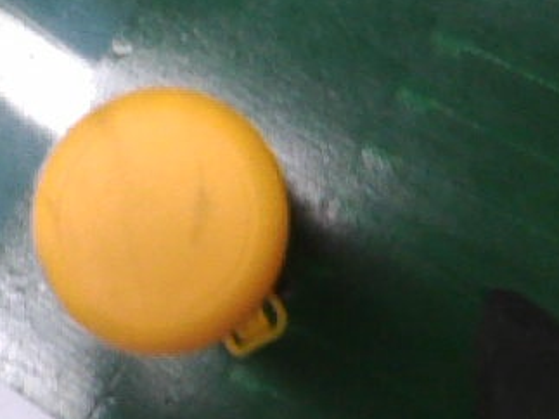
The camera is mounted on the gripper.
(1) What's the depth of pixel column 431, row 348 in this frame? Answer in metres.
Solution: 0.191
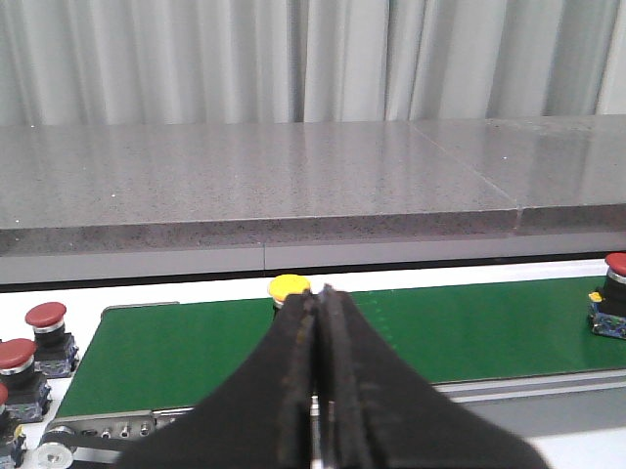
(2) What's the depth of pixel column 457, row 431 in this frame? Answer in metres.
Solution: 0.062
